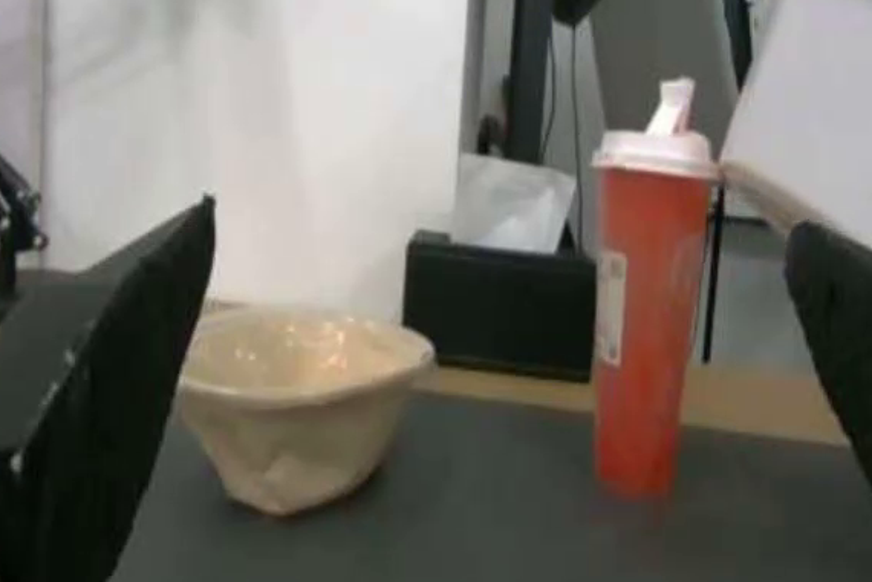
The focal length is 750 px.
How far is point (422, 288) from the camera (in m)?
0.761
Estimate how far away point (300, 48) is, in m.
0.922
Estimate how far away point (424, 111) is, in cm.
91.4
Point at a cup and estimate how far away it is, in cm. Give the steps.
Location: (658, 173)
Endpoints: (597, 289), (698, 289)
Size in the image = 698 − 597 = 101 px
Real size ≈ 6.7 cm
Distance from the camera = focal length × real size ÷ size in the image = 750 × 6.7 ÷ 101 = 49.8 cm
